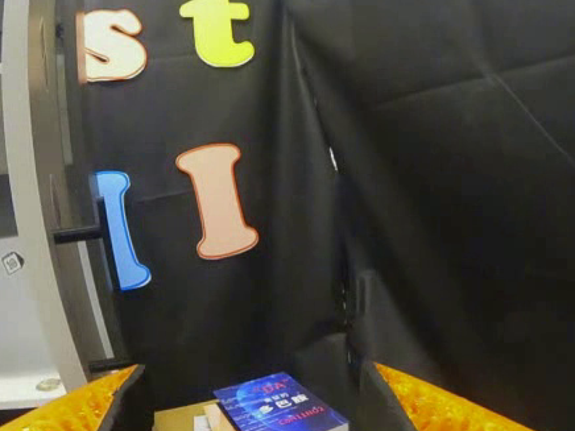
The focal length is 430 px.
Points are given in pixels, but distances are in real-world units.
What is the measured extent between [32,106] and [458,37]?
0.701 meters

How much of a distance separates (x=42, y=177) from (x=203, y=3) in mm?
1056

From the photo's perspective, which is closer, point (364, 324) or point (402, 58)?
point (402, 58)

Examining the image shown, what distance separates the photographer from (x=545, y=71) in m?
0.523

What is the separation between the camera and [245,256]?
1.081 meters

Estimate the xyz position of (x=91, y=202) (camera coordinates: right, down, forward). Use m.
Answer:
(-0.199, -0.014, 0.399)

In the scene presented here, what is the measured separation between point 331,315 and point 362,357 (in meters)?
0.161

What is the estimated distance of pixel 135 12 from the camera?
93.8 cm

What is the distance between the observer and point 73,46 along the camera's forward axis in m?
0.374

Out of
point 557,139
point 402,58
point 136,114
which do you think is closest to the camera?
point 557,139

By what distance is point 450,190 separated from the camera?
2.519 ft

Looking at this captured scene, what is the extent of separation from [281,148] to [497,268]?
2.184 ft

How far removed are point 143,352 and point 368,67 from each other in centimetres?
92.8

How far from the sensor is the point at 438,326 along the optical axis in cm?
88.2

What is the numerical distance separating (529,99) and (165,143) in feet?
2.605

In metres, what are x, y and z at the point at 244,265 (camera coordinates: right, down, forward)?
(-0.109, 0.148, 1.081)

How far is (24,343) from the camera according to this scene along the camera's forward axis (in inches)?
24.03

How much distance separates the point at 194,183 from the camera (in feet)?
3.323

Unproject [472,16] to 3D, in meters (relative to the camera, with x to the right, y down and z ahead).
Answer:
(0.328, -0.380, 0.604)

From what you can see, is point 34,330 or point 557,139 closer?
point 557,139

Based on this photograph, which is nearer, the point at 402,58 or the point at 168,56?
the point at 402,58

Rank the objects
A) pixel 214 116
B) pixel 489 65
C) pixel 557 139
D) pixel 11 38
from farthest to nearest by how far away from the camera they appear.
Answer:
pixel 214 116 → pixel 489 65 → pixel 557 139 → pixel 11 38

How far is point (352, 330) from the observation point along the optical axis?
3.700 ft
